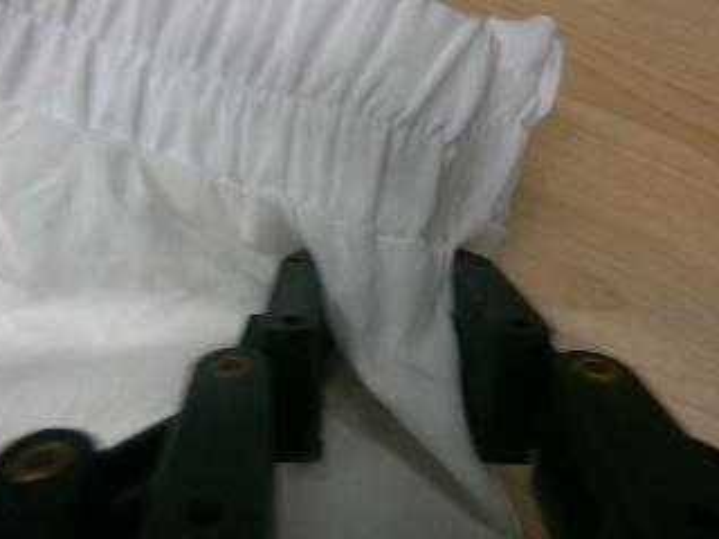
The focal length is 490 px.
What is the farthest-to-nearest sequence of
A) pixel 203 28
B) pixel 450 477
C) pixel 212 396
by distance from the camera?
pixel 203 28, pixel 450 477, pixel 212 396

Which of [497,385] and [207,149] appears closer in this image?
[497,385]

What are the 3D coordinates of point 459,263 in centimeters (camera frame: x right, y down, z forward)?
(1.9, -0.1, 9.6)

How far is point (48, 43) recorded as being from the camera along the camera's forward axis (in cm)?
12.1

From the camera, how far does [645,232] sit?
11.9 centimetres

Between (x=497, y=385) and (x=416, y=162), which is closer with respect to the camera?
(x=497, y=385)

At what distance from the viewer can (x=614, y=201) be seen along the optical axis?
12.3 centimetres

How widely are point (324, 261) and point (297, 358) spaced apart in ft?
0.092

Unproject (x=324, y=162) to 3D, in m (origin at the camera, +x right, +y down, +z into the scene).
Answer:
(-0.007, -0.022, 0.102)

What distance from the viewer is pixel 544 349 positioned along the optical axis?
2.90 inches

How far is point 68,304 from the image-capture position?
105 mm

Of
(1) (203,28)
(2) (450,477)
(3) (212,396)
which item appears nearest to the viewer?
(3) (212,396)

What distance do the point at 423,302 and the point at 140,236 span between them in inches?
2.61

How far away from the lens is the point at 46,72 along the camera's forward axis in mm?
122

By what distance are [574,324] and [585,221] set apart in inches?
1.06

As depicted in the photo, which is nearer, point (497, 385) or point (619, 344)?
point (497, 385)

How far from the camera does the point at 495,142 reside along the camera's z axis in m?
0.104

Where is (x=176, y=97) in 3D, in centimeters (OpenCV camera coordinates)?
(-4.4, -4.1, 11.4)

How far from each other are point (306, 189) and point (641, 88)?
9.9 cm

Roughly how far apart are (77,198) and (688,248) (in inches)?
5.75

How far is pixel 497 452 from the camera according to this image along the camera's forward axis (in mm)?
79

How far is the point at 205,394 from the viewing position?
0.209 feet

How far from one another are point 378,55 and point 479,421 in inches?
2.94
